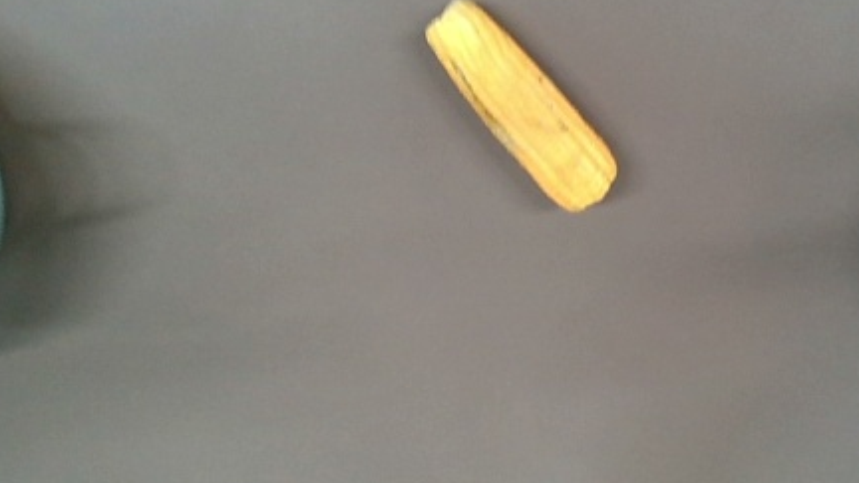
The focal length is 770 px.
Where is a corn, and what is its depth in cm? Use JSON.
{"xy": [527, 114], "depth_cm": 47.9}
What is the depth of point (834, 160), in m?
0.527
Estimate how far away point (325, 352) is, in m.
0.579
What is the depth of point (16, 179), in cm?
53.9
